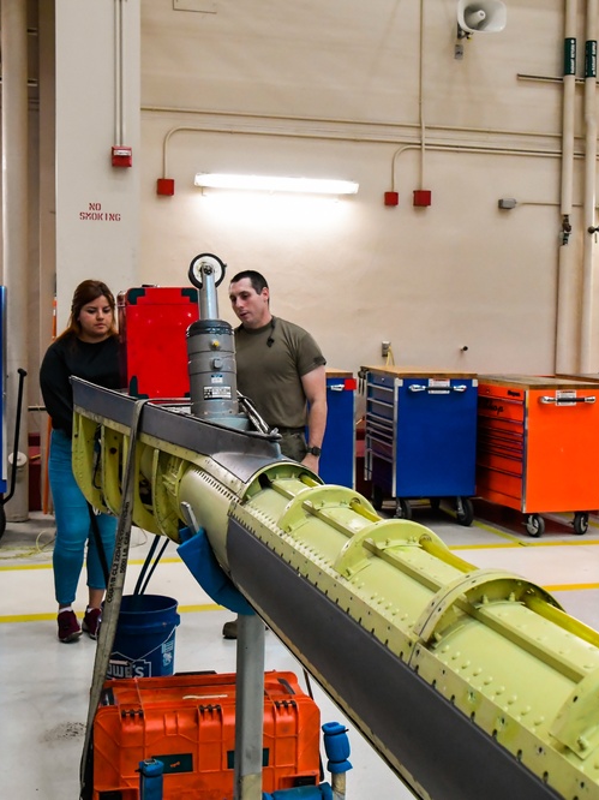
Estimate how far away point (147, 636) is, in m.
3.33
